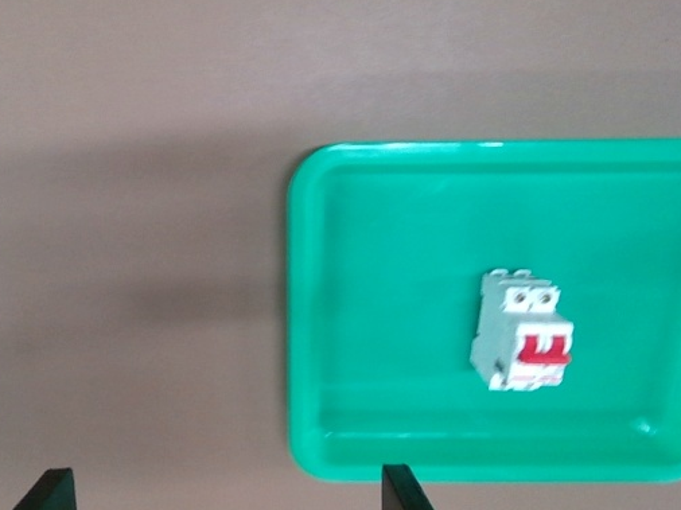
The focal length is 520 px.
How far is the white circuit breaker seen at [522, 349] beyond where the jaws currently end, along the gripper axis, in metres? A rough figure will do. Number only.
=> 0.17
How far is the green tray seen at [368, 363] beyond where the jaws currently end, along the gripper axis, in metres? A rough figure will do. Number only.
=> 0.25
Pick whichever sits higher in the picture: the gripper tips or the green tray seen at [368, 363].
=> the green tray seen at [368, 363]
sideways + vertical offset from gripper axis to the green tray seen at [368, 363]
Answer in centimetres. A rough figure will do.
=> 10 to the right and 3 down
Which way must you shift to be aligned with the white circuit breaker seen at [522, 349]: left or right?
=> right
